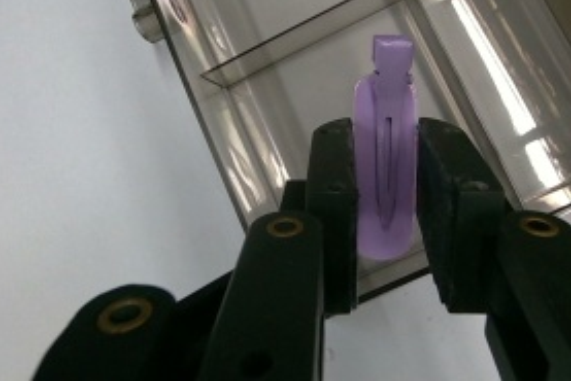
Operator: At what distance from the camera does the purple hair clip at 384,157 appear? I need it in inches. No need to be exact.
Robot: 4 inches.
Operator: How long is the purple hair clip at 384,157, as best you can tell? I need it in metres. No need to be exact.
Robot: 0.05 metres.
